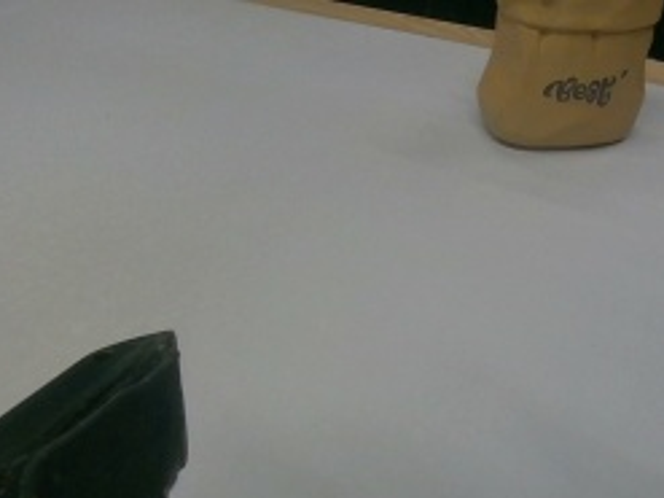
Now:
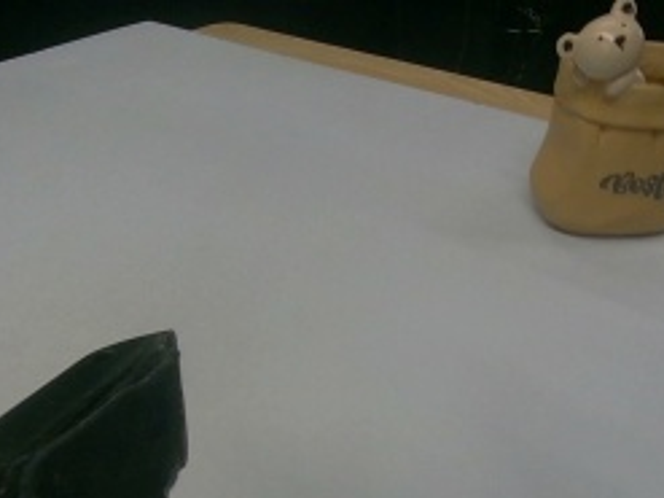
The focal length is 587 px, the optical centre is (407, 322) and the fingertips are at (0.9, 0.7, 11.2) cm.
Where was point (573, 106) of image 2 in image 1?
[514, 12]
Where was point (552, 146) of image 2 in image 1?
[496, 59]
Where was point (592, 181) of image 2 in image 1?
[536, 89]
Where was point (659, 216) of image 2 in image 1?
[605, 125]
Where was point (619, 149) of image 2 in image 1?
[560, 53]
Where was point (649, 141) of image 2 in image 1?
[589, 43]
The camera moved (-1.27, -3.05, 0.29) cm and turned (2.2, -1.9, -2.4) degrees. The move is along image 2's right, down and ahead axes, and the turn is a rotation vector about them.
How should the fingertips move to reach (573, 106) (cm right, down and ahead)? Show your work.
Same point in image 1: (514, 12)
Lens distortion: small
Without the rotation = (514, 12) rotated by (-2.2, 1.9, 2.4) degrees = (544, 43)
Shift in y = 43 − 106 = -63 px
Pixels from centre = 43 − 322 = -279 px
Depth = (focal length × move down − pixels from centre × move ahead) ÷ shift = (587 × (-3.05) − (-279) × 0.29) ÷ (-63) = (-1790.35 − (-80.91)) ÷ (-63) = -1709.44 ÷ (-63) = 27.1 cm
Right of the camera = (x − centre x) × depth ÷ focal length = (573 − 407) × 27.1 ÷ 587 = 7.7 cm
Down from the camera = (y − centre y) × depth ÷ focal length = (106 − 322) × 27.1 ÷ 587 = -10.0 cm
From the fingertips = (right, down, depth) − fingertips = (7.7, -10.0, 27.1) − (0.9, 0.7, 11.2) = (6.8, -10.7, 15.9) cm
If I closed now, would that point be between the fingertips? no
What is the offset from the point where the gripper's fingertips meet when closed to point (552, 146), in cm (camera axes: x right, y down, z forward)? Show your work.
Same point in image 1: (496, 59)
Lens distortion: small
Without the rotation = (496, 59) rotated by (-2.2, 1.9, 2.4) degrees = (525, 88)
Shift in y = 88 − 146 = -58 px
Pixels from centre = 88 − 322 = -234 px
Depth = (focal length × move down − pixels from centre × move ahead) ÷ shift = (587 × (-3.05) − (-234) × 0.29) ÷ (-58) = (-1790.35 − (-67.86)) ÷ (-58) = -1722.49 ÷ (-58) = 29.7 cm
Right of the camera = (x − centre x) × depth ÷ focal length = (552 − 407) × 29.7 ÷ 587 = 7.3 cm
Down from the camera = (y − centre y) × depth ÷ focal length = (146 − 322) × 29.7 ÷ 587 = -8.9 cm
From the fingertips = (right, down, depth) − fingertips = (7.3, -8.9, 29.7) − (0.9, 0.7, 11.2) = (6.4, -9.6, 18.5) cm
If I closed now, would that point be between the fingertips? no
